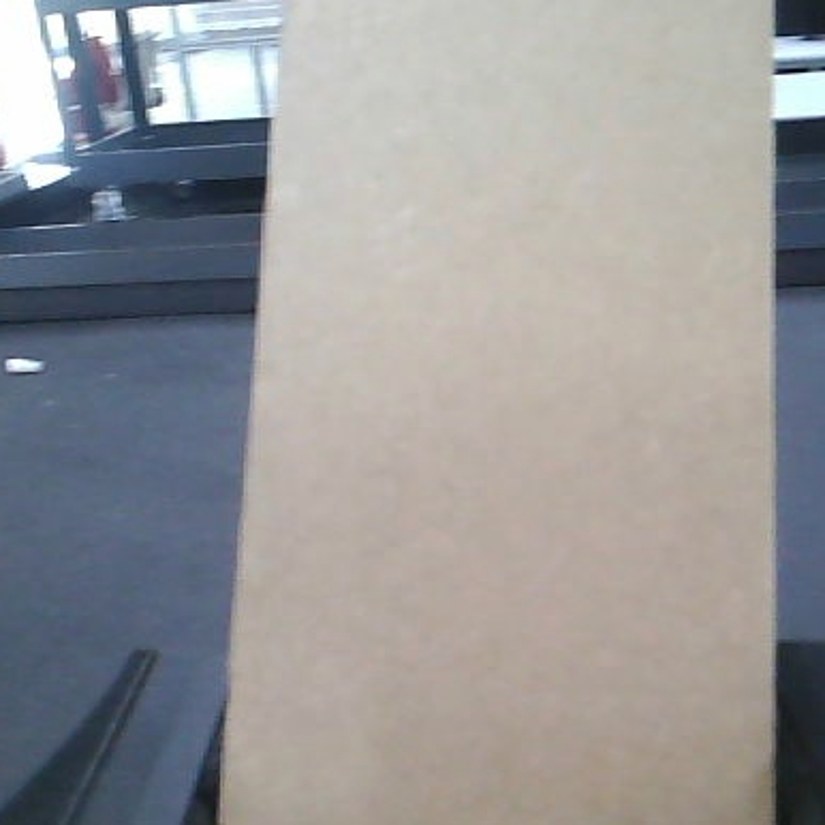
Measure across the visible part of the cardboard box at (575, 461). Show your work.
Physical size ≈ 4.8 cm
Opposite edges: (246, 461), (774, 461)
Apparent size = 774 − 246 = 528 px
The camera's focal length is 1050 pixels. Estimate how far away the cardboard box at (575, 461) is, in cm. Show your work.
Depth = focal length × physical size / apparent size = 1050 × 4.8 / 528 = 9.5 cm
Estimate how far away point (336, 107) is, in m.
0.099
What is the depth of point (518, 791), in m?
0.092
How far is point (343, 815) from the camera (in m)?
0.092
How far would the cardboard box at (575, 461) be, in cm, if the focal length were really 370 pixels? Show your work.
Depth = focal length × physical size / apparent size = 370 × 4.8 / 528 = 3.4 cm
